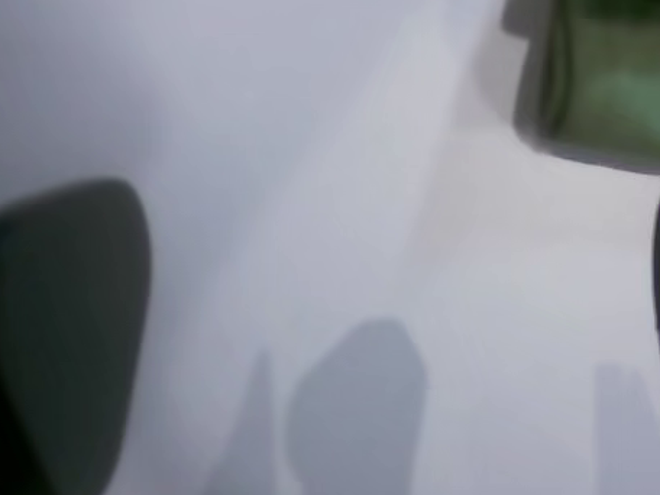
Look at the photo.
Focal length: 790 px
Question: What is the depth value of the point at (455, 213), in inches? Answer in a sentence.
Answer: Seen from the camera, the point at (455, 213) lies at a depth of 7.6 inches.

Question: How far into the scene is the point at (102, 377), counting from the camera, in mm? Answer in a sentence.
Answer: Seen from the camera, the point at (102, 377) lies at a depth of 96 millimetres.

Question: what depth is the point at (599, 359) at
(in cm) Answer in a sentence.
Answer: From where the picture was taken, the point at (599, 359) is about 19.0 centimetres away.

